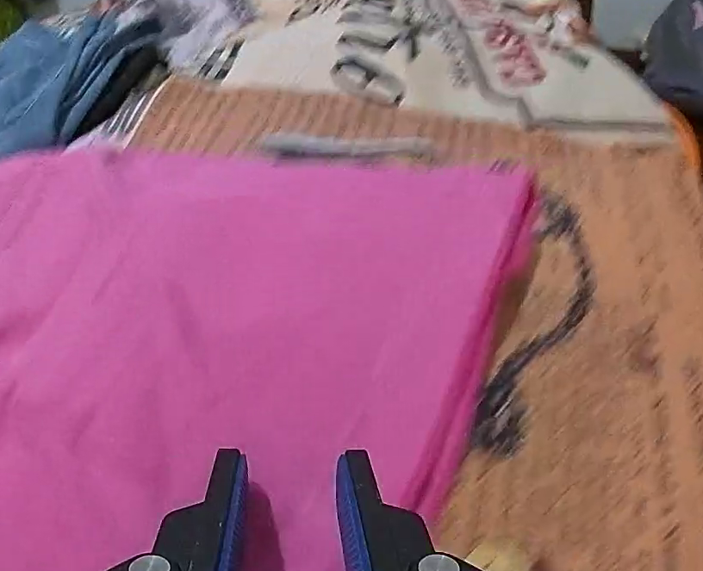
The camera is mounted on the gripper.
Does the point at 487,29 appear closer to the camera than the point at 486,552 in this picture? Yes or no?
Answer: No.
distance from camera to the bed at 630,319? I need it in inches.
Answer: 9.7
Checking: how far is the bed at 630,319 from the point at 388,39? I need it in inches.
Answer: 11.6
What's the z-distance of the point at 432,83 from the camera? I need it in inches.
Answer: 15.2
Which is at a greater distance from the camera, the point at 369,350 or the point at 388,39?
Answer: point at 388,39
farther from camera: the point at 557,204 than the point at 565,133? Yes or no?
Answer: No.
